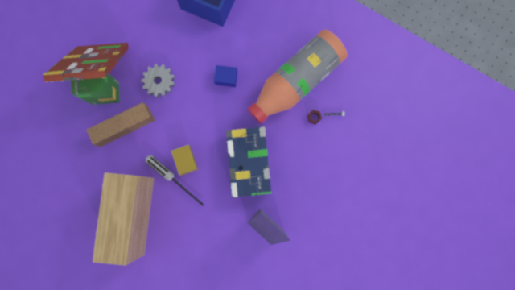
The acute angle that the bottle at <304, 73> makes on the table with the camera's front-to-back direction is 47 degrees.
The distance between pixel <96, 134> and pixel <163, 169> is 11 cm.
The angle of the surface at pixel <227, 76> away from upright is 90 degrees.
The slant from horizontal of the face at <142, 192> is 90 degrees.
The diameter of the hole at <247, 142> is 3 cm.
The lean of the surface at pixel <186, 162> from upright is 90 degrees.
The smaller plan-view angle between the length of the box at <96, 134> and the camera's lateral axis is 27 degrees.
